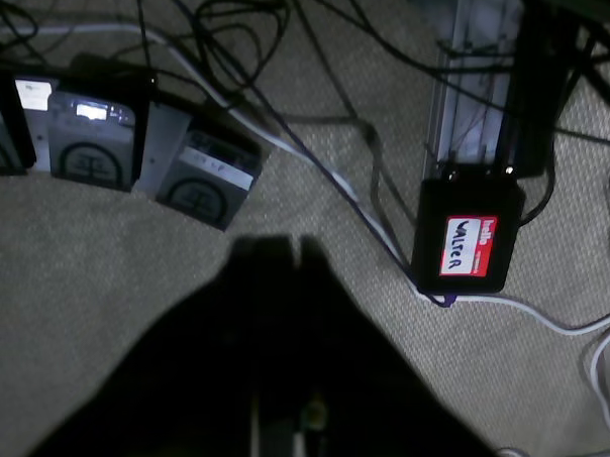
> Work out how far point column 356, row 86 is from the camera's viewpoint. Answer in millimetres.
571 millimetres.
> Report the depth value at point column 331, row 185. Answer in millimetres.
633 millimetres.
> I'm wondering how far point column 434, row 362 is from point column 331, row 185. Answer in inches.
12.6 inches.
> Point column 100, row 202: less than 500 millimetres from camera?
No.
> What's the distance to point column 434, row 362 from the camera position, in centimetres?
78.0 centimetres.
